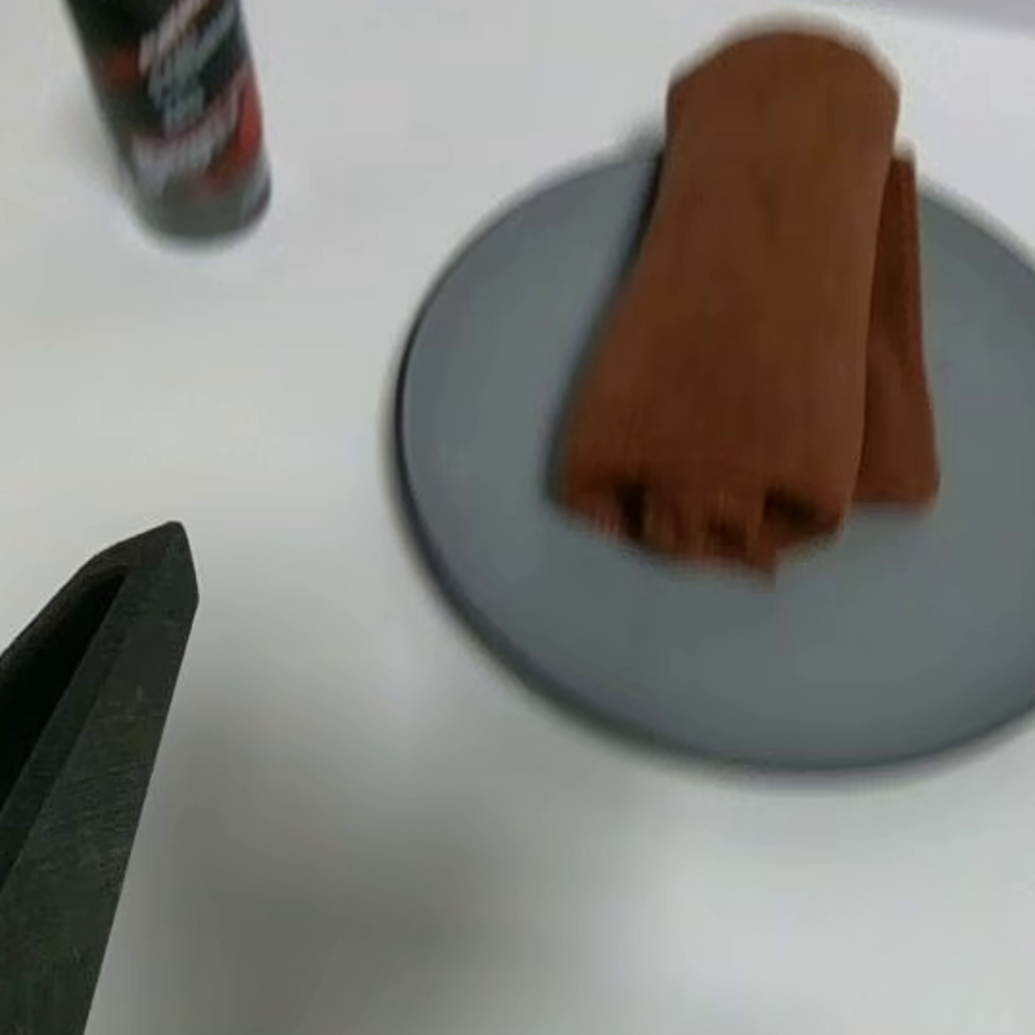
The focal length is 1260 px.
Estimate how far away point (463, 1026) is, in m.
0.303
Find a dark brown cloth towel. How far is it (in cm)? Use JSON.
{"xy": [747, 419], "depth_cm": 32.9}
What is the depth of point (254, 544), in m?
0.366
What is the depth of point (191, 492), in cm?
37.3
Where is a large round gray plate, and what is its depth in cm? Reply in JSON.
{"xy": [849, 663], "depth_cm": 35.4}
